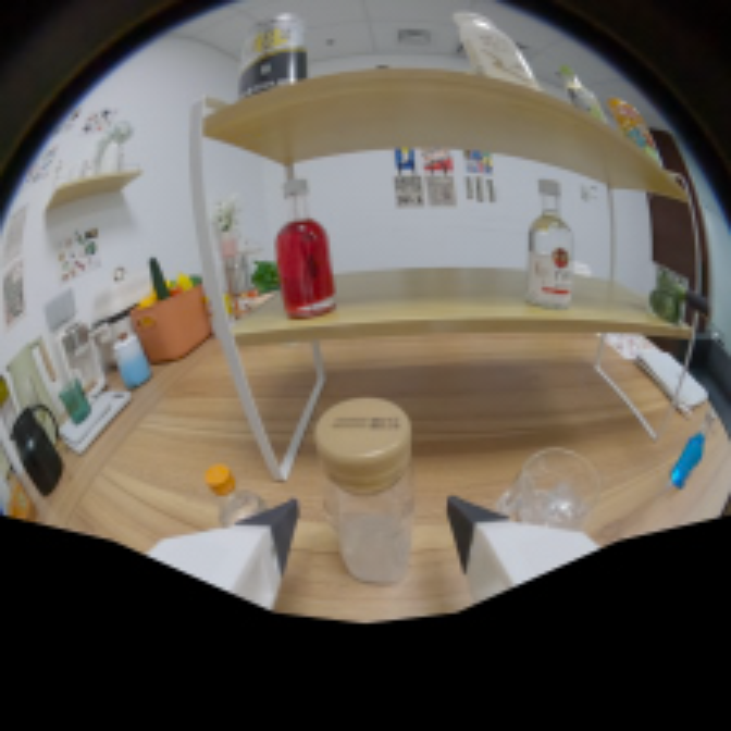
[INFO] the tan wooden-looking cap at (363, 445) physical width: 3.4 centimeters
[INFO] the tan wooden-looking cap at (363, 445) compared to the orange pot, nearer: the tan wooden-looking cap
